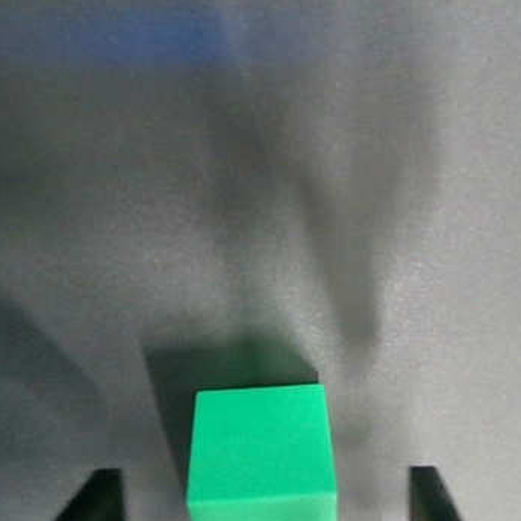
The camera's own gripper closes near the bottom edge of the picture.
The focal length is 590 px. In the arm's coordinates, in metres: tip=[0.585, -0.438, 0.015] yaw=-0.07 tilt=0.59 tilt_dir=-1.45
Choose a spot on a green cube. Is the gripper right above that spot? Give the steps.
Green cube: pixel (261, 499)
Where the gripper would land: (267, 514)
Offset right in the picture ≈ -0.001 m
Offset up in the picture ≈ 0.038 m
Picture right, in the arm's axes = (cos(yaw), sin(yaw)) = (cos(-0.07), sin(-0.07)) = (0.998, -0.070)
Picture up, in the arm's axes = (-sin(yaw), cos(yaw)) = (0.070, 0.998)
Move = offset right × picture right + offset up × picture up = -0.001 × (0.998, -0.070) + 0.038 × (0.070, 0.998) = (0.002, 0.038) m
Goal = tip + move = (0.585, -0.438) + (0.002, 0.038) = (0.587, -0.400) m
Length of the move = √(0.002² + 0.038²) = 0.038 m
Lined up (within 0.02 m)? 0.038 ≥ 0.02, so no
